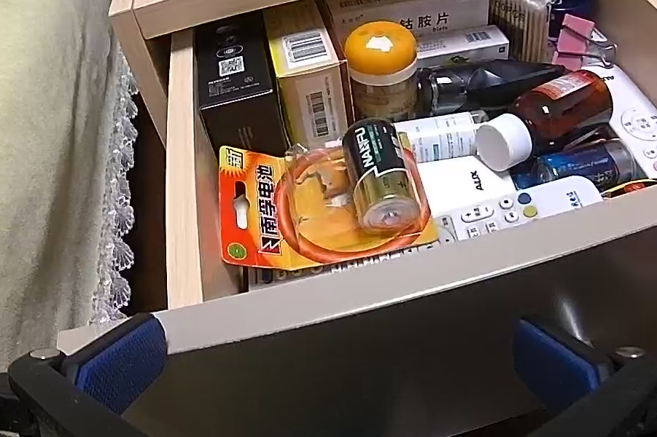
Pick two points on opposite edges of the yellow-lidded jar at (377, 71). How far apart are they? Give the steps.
Actual size ≈ 3.7 cm
Endpoints: (348, 72), (415, 70)
Size in pixels = √((415 − 348)² + (72 − 70)²) = 67 px
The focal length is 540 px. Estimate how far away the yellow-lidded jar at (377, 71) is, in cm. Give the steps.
Distance = focal length × actual size ÷ size in pixels = 540 × 3.7 ÷ 67 = 29.8 cm
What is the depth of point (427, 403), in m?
0.17
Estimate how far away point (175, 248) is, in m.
0.20
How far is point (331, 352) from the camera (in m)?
0.14
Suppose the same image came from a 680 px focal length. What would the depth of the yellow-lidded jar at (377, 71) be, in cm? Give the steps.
Distance = focal length × actual size ÷ size in pixels = 680 × 3.7 ÷ 67 = 37.6 cm
